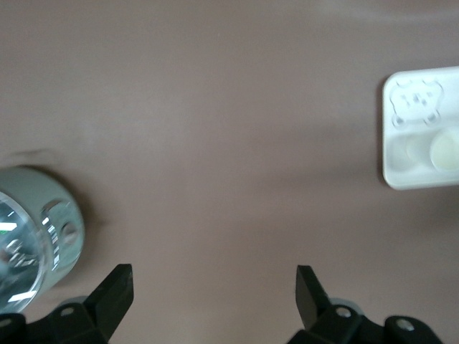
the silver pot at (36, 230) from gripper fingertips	396 millimetres.
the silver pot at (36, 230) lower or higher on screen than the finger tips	Higher.
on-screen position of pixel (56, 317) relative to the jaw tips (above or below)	Below.
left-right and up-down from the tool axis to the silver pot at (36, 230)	294 millimetres to the left, 47 millimetres down.
